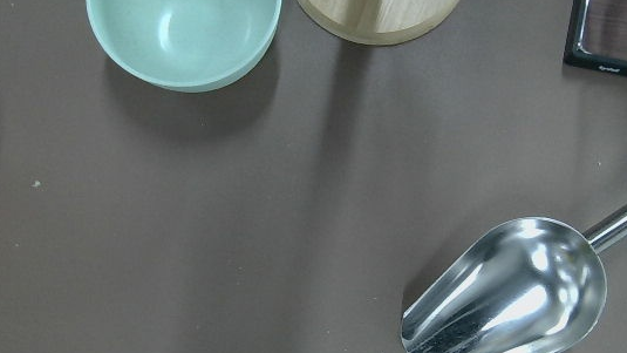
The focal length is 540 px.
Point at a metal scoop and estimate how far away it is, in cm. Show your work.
Pixel: (505, 307)
Opposite edges: (540, 217), (589, 333)
Size in the image = sqrt((589 - 540)**2 + (333 - 217)**2) = 126 px
Real size ~ 8.6 cm
Distance from the camera = focal length * real size / size in the image = 540 * 8.6 / 126 = 36.9 cm
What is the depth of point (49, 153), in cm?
41.8
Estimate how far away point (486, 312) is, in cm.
38.9
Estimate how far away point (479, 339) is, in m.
0.391
